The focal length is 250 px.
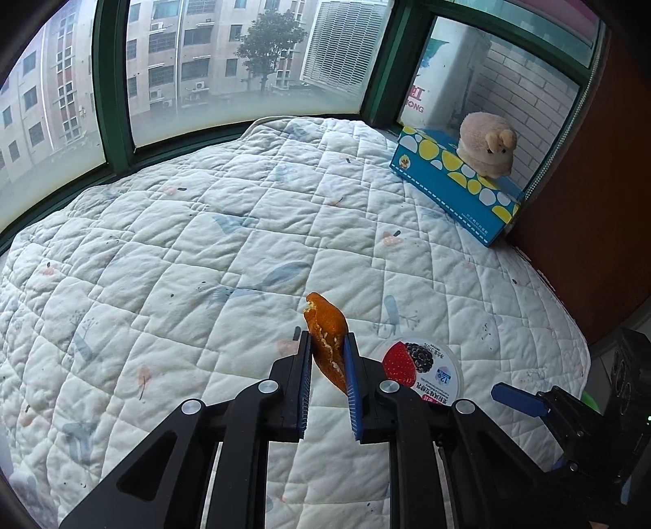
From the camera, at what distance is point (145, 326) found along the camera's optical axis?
0.556ft

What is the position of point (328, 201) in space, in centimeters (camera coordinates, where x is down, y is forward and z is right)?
(-9.7, 31.1, 0.5)

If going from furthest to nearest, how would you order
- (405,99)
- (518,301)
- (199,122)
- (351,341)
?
(405,99), (199,122), (518,301), (351,341)

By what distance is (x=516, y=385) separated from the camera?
0.197 m

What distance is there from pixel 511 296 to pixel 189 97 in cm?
59.4

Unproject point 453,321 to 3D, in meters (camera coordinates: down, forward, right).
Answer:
(0.046, 0.233, 0.133)

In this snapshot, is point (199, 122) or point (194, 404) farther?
point (199, 122)

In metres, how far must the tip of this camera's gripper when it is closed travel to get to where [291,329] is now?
0.074

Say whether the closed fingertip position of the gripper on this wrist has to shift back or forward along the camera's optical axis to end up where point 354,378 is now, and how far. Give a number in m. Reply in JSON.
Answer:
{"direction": "back", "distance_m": 0.049}

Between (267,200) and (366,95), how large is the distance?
476 mm

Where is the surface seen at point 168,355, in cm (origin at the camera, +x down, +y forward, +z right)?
(6.1, 16.2, -12.2)

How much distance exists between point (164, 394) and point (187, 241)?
6.06 inches

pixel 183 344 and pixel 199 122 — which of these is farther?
pixel 199 122

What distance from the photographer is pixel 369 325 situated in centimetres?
21.4

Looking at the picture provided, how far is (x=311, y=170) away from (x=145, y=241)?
24.9 centimetres

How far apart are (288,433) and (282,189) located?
0.975 feet

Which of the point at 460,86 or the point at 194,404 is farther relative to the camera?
the point at 460,86

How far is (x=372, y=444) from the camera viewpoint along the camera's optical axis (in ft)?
0.500

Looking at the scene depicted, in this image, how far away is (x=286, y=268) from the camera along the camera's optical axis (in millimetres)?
234

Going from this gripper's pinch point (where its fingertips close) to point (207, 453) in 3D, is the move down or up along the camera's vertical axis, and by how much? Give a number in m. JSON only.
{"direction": "down", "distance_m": 0.019}

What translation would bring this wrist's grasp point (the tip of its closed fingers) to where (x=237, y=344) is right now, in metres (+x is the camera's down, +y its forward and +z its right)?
(0.018, 0.050, -0.067)

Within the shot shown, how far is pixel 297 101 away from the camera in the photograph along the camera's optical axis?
0.442 meters

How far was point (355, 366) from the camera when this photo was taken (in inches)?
3.47

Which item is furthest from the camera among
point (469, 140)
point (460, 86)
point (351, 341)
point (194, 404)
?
point (460, 86)

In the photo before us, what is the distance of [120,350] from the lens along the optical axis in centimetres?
14.9

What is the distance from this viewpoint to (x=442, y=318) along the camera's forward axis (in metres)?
0.233

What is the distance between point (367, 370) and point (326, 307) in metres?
0.041
